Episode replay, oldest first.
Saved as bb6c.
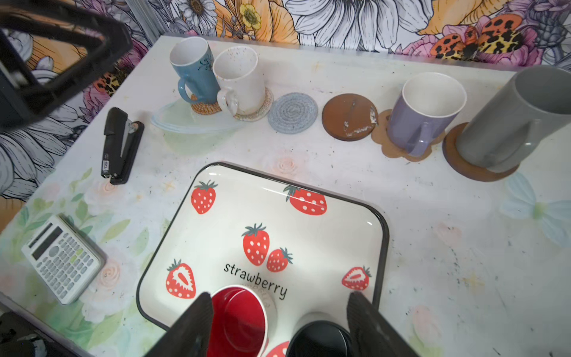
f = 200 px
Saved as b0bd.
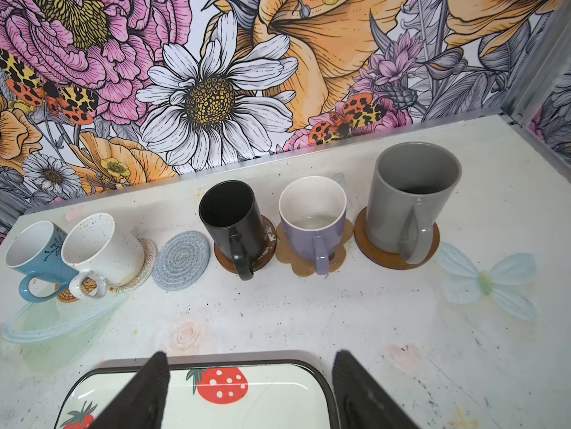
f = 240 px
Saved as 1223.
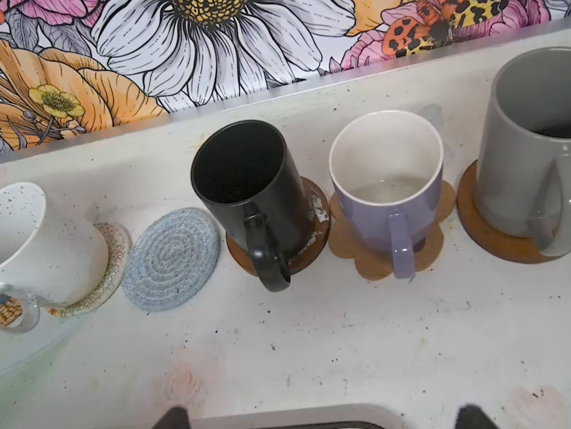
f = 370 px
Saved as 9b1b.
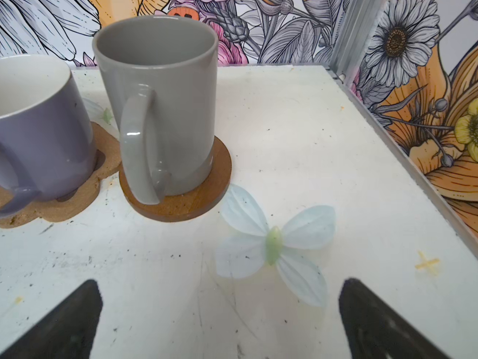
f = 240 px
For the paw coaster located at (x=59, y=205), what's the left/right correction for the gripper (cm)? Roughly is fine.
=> left 14 cm
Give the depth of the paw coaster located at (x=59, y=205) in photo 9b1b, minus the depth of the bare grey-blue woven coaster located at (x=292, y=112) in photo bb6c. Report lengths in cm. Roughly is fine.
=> -23 cm
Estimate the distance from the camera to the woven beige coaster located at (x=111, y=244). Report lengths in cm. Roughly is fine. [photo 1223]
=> approx. 42 cm
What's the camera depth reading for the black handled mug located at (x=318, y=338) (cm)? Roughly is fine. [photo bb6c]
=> approx. 27 cm
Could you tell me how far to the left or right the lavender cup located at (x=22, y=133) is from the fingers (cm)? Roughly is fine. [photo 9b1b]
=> left 13 cm
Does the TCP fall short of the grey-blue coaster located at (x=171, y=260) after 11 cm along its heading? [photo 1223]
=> yes
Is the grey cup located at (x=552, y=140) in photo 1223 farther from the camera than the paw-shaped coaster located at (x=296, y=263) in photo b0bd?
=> no
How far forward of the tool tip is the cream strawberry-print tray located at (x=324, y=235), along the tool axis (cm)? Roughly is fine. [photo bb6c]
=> approx. 20 cm
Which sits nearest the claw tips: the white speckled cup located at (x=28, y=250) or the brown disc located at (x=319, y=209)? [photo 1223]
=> the brown disc
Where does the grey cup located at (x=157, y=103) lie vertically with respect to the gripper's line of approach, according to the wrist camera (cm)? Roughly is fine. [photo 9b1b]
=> up 5 cm
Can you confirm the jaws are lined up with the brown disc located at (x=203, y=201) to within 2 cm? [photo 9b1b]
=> no
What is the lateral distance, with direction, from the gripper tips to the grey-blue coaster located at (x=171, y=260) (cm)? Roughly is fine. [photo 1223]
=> left 15 cm
